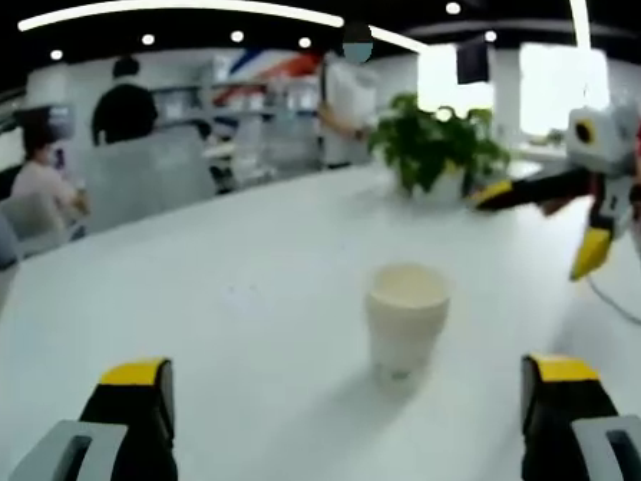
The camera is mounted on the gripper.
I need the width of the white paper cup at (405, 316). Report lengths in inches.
2.4 in
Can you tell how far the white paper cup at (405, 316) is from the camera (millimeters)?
213 mm
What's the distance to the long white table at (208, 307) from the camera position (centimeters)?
40.3 cm
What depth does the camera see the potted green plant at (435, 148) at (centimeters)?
69.4 cm
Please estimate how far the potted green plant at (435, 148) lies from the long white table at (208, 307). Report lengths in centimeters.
59.7 cm
